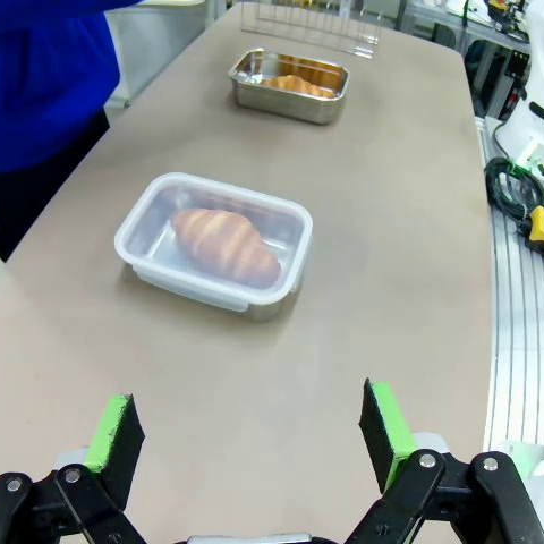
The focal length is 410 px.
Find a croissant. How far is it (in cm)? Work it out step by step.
Position in the image: (224, 244)
Edge pixels: (205, 267), (250, 222)
Size in pixels = √((250 - 205)² + (267 - 222)²) = 64 px
Real size ≈ 7.1 cm
Distance = focal length × real size / size in pixels = 410 × 7.1 / 64 = 45.5 cm
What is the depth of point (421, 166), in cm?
57.9
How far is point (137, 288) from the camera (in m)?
0.453
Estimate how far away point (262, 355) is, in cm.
41.3
